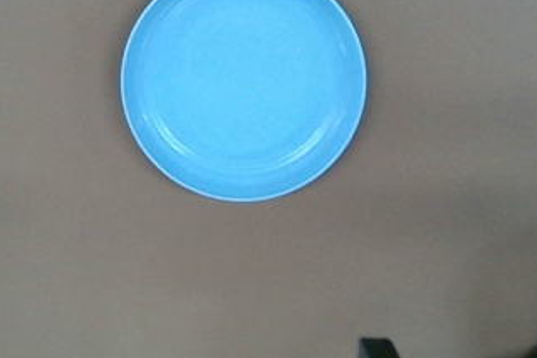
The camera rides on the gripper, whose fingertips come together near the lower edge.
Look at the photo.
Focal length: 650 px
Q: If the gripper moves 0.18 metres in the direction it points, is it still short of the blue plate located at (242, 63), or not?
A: Yes
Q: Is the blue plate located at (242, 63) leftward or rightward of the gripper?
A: Right
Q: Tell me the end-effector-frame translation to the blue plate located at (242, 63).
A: 0.036 metres right, 0.060 metres up, 0.381 metres forward
